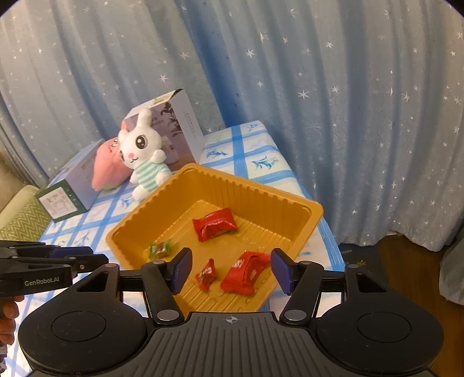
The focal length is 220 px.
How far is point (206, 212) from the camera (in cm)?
39.5
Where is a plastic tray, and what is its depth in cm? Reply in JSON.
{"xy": [271, 217], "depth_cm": 30.8}
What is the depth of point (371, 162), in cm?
67.4
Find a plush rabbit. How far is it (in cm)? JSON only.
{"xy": [141, 152], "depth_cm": 43.3}
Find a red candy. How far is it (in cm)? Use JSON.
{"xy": [219, 221], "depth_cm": 33.0}
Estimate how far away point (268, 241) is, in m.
0.31
